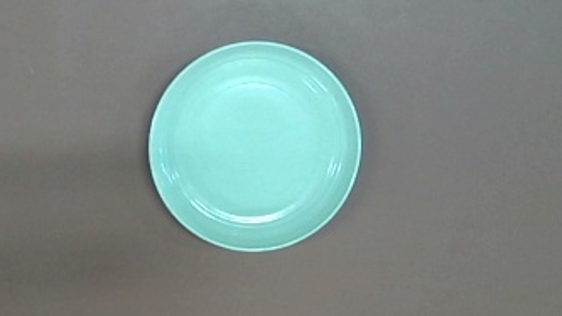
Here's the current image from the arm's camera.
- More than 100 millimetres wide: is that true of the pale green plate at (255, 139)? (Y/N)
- Y
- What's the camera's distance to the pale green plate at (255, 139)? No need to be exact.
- 25 inches
